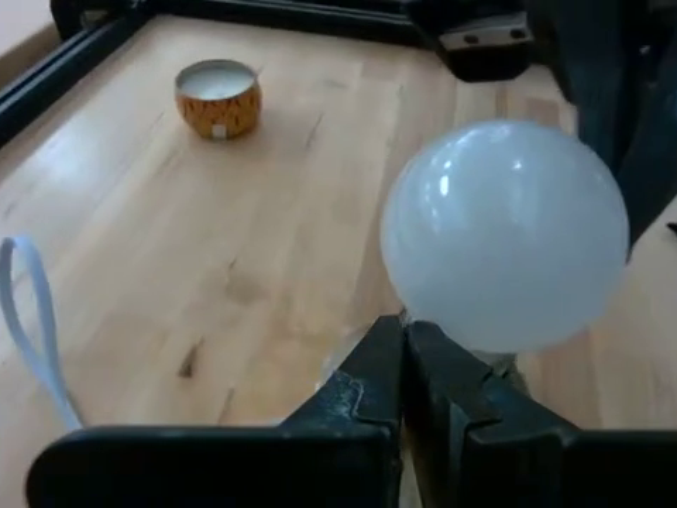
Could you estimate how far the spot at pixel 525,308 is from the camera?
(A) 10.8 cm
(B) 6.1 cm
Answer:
A
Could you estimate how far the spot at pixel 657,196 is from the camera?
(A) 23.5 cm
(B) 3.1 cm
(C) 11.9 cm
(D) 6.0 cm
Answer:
C
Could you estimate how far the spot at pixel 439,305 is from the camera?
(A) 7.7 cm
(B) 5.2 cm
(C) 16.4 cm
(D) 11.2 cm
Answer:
D
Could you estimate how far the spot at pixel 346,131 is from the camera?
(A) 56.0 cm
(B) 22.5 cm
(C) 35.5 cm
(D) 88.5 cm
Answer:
C
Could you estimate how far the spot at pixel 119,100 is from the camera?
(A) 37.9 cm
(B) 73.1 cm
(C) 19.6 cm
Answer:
A
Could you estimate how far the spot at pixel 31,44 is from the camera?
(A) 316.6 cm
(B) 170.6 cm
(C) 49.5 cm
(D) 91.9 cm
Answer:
C
